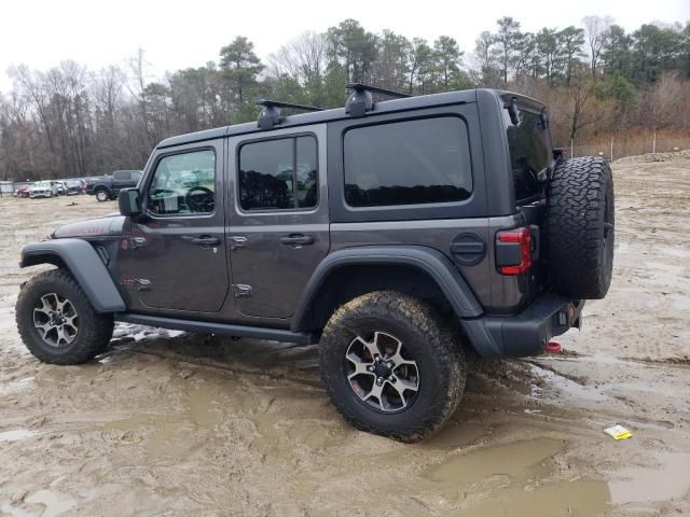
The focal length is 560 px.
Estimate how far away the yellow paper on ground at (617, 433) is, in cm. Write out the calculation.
Edges: (603, 430), (632, 435)
Physical span ~ 17.1 cm
Span in the image = sqrt((632 - 603)**2 + (435 - 430)**2) = 29 px
Depth = focal length * physical span / span in the image = 560 * 17.1 / 29 = 330.2 cm
